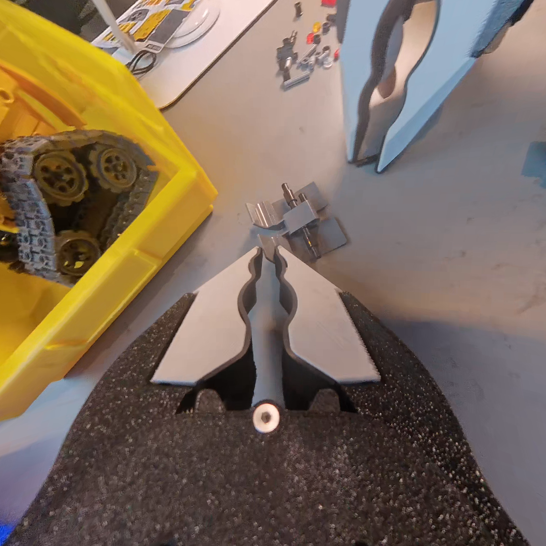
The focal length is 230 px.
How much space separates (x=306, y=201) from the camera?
0.155m

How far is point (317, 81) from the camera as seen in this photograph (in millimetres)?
203

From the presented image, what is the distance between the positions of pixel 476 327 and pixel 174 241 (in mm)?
189

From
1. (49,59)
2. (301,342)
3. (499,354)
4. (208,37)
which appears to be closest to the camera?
(301,342)

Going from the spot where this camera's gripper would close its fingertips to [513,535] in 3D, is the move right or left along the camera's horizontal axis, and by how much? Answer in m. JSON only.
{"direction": "right", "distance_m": 0.042}

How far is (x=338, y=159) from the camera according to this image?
6.93 inches

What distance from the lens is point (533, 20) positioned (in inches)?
6.45

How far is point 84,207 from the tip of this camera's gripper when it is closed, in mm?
169

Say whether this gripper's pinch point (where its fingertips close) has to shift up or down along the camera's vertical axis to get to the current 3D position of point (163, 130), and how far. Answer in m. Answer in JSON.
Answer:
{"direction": "up", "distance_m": 0.060}

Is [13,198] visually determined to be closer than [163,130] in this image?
No

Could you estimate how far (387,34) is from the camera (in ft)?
0.414

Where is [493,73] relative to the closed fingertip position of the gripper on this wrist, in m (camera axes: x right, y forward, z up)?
(0.155, 0.008, 0.126)

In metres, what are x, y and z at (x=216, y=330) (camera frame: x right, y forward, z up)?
(-0.019, 0.079, -0.020)

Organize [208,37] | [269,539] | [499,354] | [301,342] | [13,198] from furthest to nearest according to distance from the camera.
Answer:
[208,37] > [13,198] > [499,354] > [301,342] > [269,539]

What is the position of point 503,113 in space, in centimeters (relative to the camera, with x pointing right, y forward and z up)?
(15.3, 15.2, 10.5)

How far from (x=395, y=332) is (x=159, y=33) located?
1.325 ft

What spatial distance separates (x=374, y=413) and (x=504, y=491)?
0.113 m

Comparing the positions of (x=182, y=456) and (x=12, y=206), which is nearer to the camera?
(x=182, y=456)

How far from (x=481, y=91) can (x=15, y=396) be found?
1.204 feet

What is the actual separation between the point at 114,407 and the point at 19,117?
0.699ft

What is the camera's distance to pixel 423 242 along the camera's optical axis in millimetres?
143

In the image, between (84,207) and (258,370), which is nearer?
(258,370)

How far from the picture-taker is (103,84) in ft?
0.436

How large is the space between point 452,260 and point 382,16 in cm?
13.3

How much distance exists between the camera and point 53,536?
1.48 inches

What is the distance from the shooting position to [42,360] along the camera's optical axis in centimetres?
13.9

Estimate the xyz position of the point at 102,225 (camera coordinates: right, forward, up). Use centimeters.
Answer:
(-15.4, 20.7, 4.3)
